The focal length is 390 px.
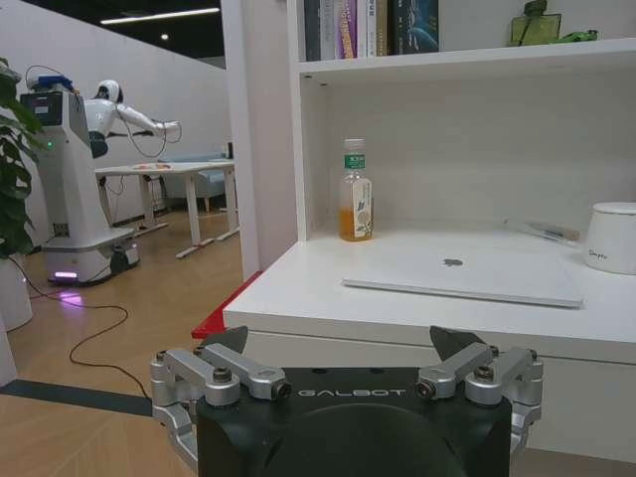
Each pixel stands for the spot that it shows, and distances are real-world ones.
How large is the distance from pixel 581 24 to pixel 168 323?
1950mm

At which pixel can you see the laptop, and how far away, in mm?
(465, 277), 514 mm

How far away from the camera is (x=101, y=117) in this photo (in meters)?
2.64

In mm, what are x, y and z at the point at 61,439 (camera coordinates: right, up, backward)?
(-810, -615, -1213)

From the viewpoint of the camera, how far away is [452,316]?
431mm

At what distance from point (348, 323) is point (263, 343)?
0.349 ft

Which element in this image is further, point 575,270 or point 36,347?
point 36,347

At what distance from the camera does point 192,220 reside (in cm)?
320.5

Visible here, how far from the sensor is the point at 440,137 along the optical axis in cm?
85.7

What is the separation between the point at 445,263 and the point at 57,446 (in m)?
1.31

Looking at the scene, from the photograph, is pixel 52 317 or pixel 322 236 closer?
pixel 322 236

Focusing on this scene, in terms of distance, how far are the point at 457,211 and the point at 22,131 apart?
2074 mm

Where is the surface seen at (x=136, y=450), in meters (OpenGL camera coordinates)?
(-0.547, -0.620, -1.158)

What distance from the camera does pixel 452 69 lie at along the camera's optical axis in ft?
2.22

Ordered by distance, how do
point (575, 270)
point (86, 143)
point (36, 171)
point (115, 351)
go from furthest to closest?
1. point (36, 171)
2. point (86, 143)
3. point (115, 351)
4. point (575, 270)

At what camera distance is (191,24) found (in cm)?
567.1

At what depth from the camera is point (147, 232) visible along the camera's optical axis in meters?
3.88

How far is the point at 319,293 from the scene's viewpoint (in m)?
0.50
